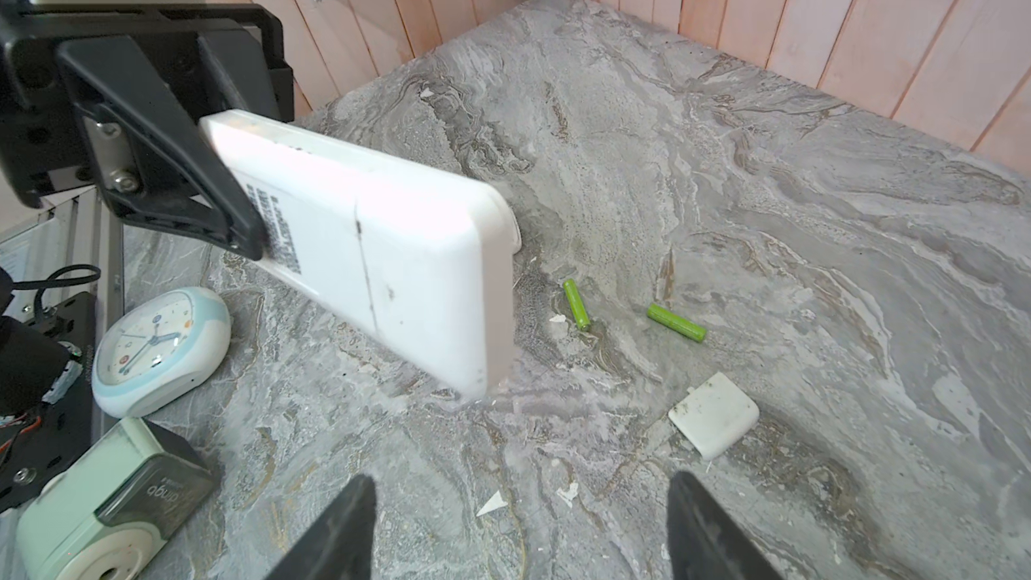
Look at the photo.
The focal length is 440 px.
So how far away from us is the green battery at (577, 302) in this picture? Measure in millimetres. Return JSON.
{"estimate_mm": 348}

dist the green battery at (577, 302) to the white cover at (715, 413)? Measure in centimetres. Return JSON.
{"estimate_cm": 11.9}

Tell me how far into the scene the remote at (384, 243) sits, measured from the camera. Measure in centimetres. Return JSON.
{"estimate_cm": 10.8}

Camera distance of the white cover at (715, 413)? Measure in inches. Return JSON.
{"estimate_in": 11.1}

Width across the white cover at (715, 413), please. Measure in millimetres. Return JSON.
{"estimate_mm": 48}

